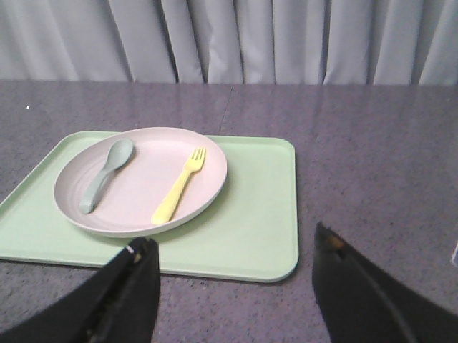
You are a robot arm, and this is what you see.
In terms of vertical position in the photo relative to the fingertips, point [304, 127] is further up.
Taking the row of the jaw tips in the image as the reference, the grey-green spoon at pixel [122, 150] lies above it.
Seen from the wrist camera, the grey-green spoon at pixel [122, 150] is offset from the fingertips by 16.4 cm to the left.
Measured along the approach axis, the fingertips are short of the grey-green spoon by 40.7 cm.
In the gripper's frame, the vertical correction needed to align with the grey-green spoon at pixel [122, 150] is 9.8 cm down.
